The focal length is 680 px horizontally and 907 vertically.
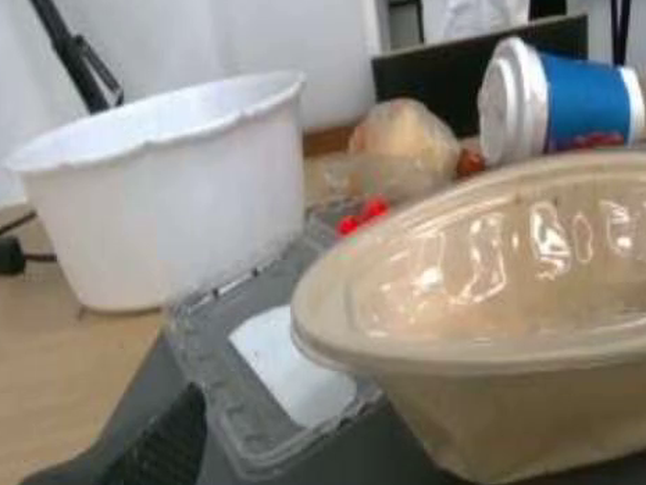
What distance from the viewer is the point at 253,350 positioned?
37.4cm

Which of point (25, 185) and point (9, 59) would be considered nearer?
point (25, 185)

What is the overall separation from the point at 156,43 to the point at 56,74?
119 millimetres

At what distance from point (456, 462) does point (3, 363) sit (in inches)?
13.48

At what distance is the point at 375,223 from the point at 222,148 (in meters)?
0.179

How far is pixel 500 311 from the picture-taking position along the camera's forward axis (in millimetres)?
281

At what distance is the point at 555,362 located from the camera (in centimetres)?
17.8

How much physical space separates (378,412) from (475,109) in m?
0.433

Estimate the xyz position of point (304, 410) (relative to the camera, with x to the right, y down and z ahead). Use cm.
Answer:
(-0.7, 5.9, 31.0)

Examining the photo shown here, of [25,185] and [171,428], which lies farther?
[25,185]

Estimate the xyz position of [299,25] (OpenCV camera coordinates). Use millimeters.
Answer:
(-21, -171, 746)

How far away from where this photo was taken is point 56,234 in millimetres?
478

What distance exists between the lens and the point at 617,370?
19.3 cm

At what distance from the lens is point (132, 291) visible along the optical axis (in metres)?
0.470

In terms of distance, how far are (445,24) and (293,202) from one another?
289 millimetres

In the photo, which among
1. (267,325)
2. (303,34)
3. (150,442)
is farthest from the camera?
(303,34)

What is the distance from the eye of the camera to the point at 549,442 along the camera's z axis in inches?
8.47

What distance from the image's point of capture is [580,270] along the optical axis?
0.921 feet

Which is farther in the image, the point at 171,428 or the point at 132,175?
the point at 132,175

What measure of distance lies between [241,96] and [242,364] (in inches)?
11.25

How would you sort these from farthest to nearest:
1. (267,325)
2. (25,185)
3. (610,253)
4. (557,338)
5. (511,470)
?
(25,185) > (267,325) > (610,253) > (511,470) > (557,338)

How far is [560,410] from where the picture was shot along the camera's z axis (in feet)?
0.670

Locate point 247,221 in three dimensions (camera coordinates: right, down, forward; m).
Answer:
(-0.048, -0.009, 0.472)
